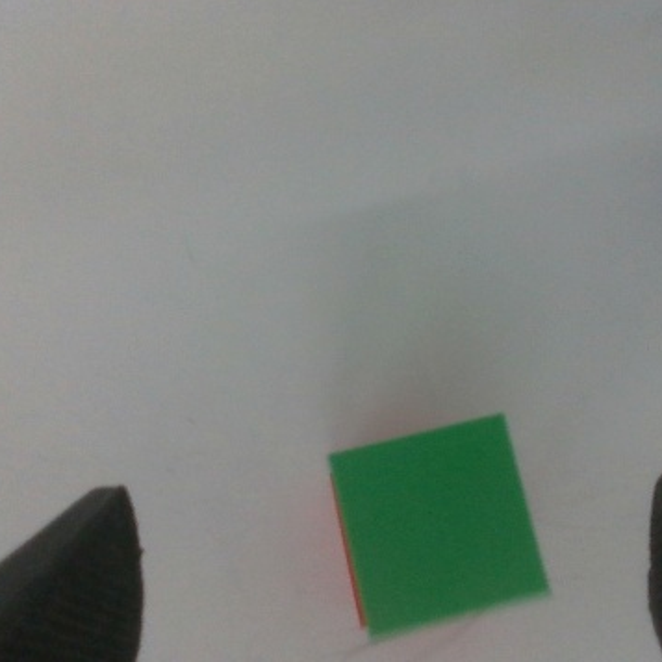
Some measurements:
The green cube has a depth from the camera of 8 inches.
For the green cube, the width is 2 inches.
